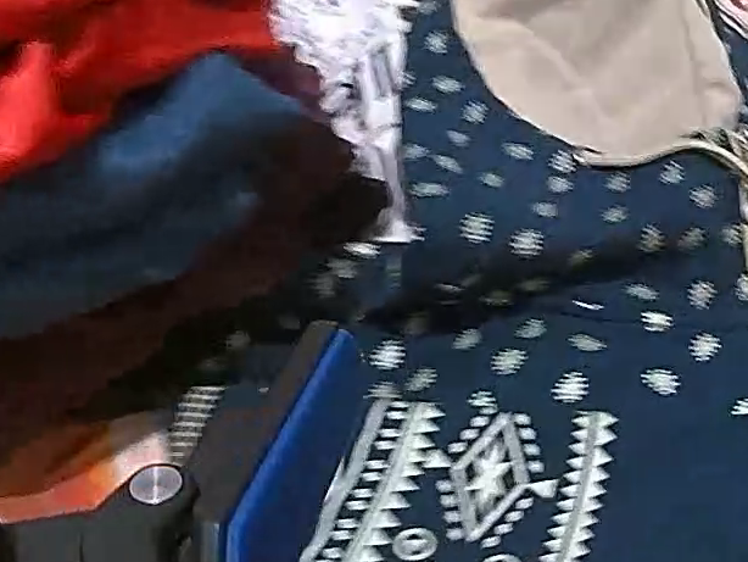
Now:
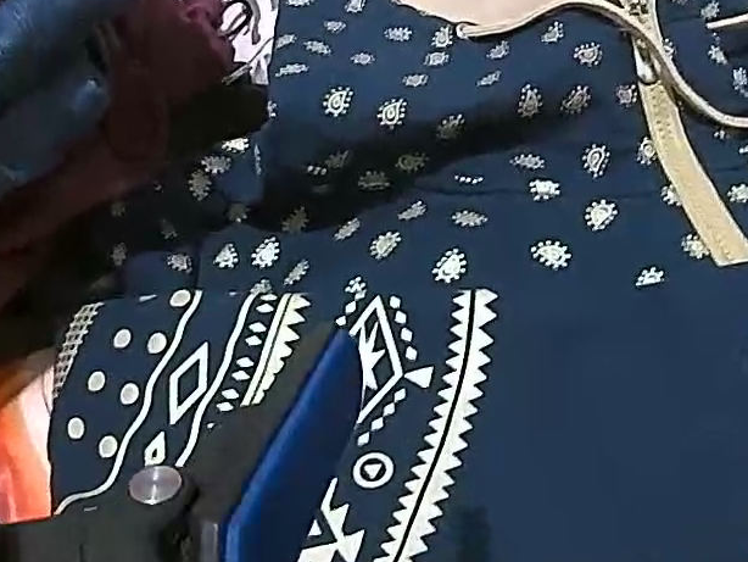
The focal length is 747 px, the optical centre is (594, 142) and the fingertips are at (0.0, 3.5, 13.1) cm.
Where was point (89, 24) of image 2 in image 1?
[249, 144]
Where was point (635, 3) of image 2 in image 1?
[744, 148]
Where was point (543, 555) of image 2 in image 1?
out of view
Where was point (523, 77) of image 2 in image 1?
[645, 216]
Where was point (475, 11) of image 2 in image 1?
[595, 138]
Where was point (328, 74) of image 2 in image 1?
[465, 198]
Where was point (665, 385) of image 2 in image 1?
out of view
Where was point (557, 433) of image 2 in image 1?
[667, 543]
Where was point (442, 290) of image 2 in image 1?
[563, 409]
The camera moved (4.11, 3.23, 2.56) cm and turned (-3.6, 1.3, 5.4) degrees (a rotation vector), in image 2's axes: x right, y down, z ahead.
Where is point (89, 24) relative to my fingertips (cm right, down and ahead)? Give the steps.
In image 1: (249, 144)
Lens distortion: too large to triangulate
Depth by eye ≈ 18.5 cm
Right of the camera ≈ -15.1 cm
Down from the camera ≈ -3.5 cm
Offset = (right, down, depth) - fingertips = (-15.1, -3.5, 18.5) - (0.0, 3.5, 13.1) = (-15.1, -7.0, 5.4) cm
Would the fingertips close on that exact spot? no
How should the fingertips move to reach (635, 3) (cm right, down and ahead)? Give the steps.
In image 1: (744, 148)
Lens distortion: small
With the camera's turn undone = (744, 148) rotated by (3.6, -1.3, -5.4) degrees = (724, 88)
Disparity in x = 724 - 635 = 89 px
Pixels from centre = 724 - 594 = 130 px
Depth = (focal length * move right - pixels from centre * move ahead) / disparity = (747 * 4.11 - 130 * 2.56) / 89 = (3070.17 - 332.8) / 89 = 2737.37 / 89 = 30.8 cm
Right of the camera = (x - centre x) * depth / focal length = (635 - 594) * 30.8 / 747 = 1.7 cm
Down from the camera = (y - centre y) * depth / focal length = (3 - 142) * 30.8 / 747 = -5.7 cm
Offset = (right, down, depth) - fingertips = (1.7, -5.7, 30.8) - (0.0, 3.5, 13.1) = (1.7, -9.2, 17.7) cm
Would the fingertips close on that exact spot? no
